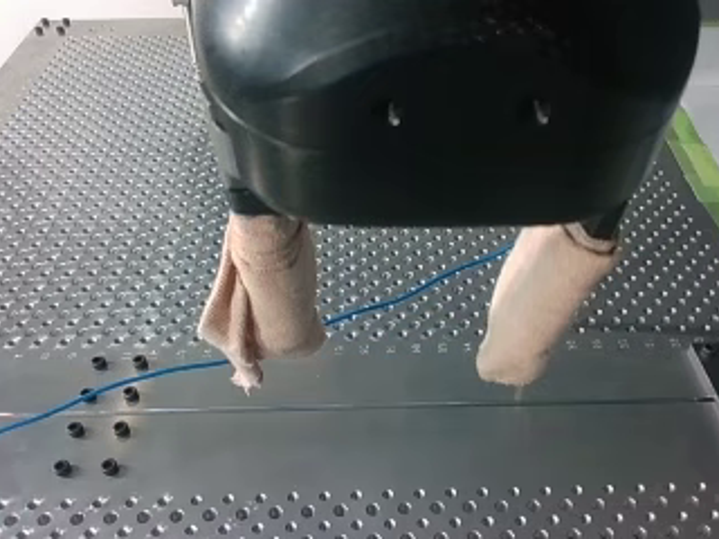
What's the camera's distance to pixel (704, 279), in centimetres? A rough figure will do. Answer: 58 centimetres
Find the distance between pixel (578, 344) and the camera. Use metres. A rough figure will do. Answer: 0.52 metres
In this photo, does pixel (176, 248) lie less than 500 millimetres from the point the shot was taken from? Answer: no
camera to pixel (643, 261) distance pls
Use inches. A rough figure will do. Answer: 23 inches
